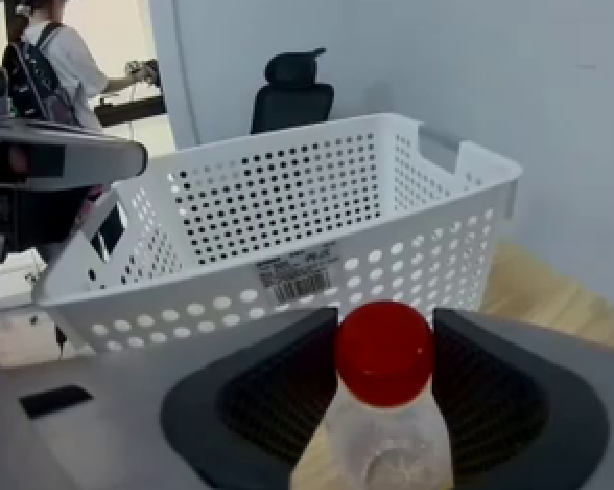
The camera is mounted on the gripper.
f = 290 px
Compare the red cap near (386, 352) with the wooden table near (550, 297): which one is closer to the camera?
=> red cap
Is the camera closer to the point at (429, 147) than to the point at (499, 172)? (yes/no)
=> no
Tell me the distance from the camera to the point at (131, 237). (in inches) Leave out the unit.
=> 12.1
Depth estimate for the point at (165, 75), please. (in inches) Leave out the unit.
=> 49.9
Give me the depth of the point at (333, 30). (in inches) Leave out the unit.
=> 49.6
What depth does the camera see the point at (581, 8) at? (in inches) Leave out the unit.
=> 11.4
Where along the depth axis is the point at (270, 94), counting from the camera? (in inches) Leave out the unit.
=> 47.9
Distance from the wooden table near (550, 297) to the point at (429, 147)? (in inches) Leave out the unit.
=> 11.2
